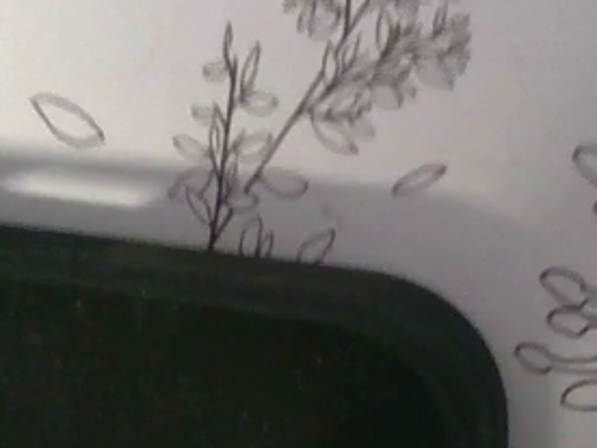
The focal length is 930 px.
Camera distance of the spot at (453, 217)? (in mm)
89 mm
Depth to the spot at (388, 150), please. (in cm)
9.0 cm
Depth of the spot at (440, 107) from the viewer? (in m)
0.087 m
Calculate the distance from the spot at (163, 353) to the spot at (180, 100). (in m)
0.027 m
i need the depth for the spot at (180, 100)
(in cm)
10.1 cm
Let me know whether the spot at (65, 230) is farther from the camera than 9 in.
nope
